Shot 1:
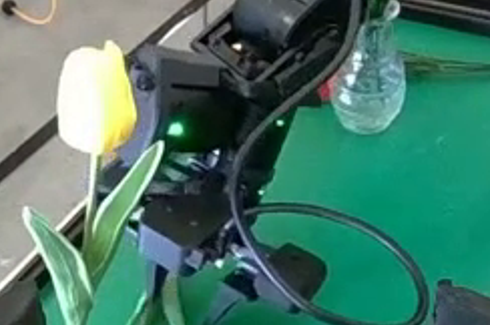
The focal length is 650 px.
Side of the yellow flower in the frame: left.
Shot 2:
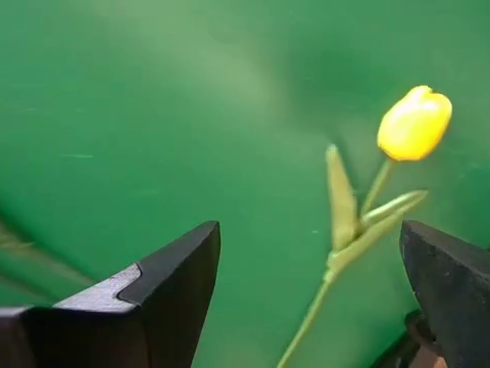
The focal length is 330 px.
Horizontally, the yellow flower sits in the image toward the right.
